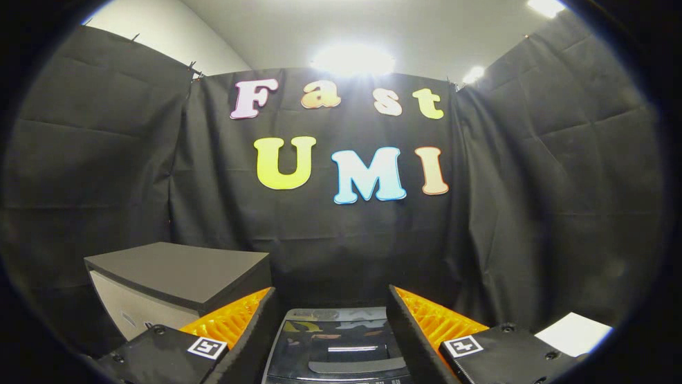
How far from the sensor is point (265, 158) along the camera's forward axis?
1.126m

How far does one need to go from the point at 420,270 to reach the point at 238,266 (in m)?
0.941

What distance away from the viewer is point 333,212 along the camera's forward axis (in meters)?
1.081

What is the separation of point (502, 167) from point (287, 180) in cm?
109.9

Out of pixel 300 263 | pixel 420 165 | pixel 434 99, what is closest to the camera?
pixel 300 263

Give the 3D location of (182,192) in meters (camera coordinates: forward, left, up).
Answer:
(0.958, 0.812, 0.011)

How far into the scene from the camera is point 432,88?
53.69 inches

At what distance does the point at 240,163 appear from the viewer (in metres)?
1.089

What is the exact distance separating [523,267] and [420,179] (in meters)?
0.735

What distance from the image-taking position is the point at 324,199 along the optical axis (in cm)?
109.7

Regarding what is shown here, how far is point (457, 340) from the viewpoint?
64 mm

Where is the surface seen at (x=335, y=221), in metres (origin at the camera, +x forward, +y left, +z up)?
(1.071, 0.025, -0.158)

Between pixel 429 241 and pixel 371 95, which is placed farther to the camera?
pixel 371 95

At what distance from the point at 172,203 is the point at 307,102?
0.984 metres

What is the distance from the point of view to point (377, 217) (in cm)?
107.8

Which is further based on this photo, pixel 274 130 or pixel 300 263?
pixel 274 130

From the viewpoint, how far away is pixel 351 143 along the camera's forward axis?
3.807 feet

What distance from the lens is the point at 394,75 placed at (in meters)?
1.366

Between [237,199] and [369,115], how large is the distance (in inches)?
34.55

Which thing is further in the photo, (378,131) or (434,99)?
(434,99)

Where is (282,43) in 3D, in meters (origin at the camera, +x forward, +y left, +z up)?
(2.202, 0.717, 2.161)

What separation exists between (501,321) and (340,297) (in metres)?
0.809

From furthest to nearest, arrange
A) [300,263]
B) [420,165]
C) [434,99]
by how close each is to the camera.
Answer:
[434,99] > [420,165] > [300,263]
